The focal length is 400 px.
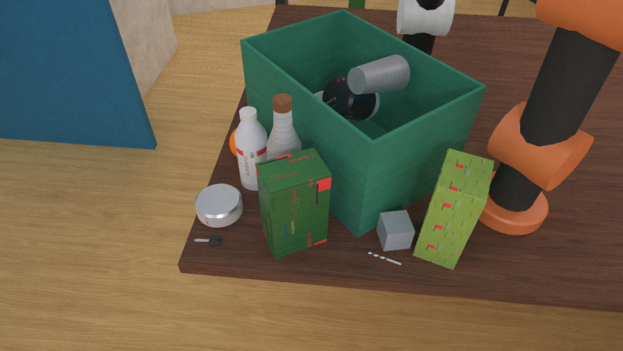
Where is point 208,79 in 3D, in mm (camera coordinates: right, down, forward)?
(-571, -533, 2199)

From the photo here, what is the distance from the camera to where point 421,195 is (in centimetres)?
77.7

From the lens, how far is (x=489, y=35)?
128.8 centimetres

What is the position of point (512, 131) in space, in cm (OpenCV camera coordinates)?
(32.2, -7.0, 63.8)

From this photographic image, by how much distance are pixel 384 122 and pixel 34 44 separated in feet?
4.411

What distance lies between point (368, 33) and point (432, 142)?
1.020 ft

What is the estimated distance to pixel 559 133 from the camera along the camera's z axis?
22.91 inches

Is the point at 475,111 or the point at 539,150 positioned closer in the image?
the point at 539,150

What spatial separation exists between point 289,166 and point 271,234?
0.120 m

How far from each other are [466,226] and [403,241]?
4.76 inches

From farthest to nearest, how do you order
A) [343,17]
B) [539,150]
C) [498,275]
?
[343,17], [498,275], [539,150]

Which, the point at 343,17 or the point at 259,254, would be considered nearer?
the point at 259,254

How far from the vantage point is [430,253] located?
2.179 feet

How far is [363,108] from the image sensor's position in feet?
2.551

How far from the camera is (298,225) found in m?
0.639

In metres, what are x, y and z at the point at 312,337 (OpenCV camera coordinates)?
(0.003, 0.485, 1.194)

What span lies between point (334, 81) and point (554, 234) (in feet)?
1.624

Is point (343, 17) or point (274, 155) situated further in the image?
point (343, 17)

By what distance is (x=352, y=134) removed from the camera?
1.933ft

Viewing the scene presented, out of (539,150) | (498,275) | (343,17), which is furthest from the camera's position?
(343,17)

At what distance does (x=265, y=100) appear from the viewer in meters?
0.792

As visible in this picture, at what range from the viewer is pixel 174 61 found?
2.326m

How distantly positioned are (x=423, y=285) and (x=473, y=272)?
0.092 meters
